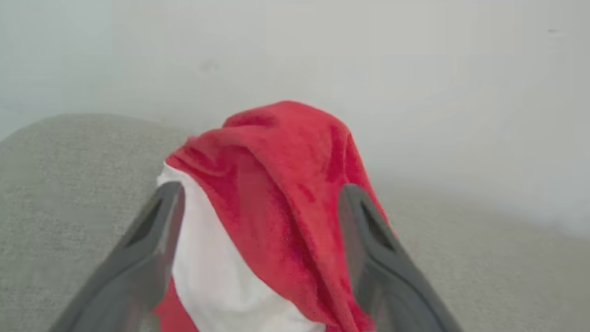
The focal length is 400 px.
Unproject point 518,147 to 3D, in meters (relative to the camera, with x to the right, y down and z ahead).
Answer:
(0.331, -0.028, 0.612)

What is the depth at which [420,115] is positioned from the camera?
1.754ft

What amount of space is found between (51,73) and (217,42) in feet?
0.61

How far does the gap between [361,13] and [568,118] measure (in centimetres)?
37.1

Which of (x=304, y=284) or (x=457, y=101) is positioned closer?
(x=304, y=284)

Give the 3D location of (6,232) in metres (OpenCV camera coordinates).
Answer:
(-0.160, 0.037, 0.207)

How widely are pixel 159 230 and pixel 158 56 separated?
0.37 metres

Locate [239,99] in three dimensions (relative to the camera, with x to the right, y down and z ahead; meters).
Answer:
(-0.068, -0.080, 0.469)

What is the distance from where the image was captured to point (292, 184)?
0.549 feet

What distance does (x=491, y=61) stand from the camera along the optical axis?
1.617 ft

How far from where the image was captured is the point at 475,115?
55.2cm

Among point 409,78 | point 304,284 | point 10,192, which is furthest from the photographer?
point 409,78

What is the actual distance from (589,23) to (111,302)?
0.59 meters

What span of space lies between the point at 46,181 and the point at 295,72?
294 millimetres

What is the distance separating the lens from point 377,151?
56.9 centimetres

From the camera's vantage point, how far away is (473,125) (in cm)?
56.2

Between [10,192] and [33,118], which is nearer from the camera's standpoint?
[10,192]

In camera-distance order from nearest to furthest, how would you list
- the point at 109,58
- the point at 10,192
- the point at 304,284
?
the point at 304,284
the point at 10,192
the point at 109,58

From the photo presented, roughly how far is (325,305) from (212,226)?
6.4cm

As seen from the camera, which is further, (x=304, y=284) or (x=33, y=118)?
(x=33, y=118)

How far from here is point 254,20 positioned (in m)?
0.41

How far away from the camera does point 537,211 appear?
73.6 centimetres

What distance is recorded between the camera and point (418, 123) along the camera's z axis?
54.4cm
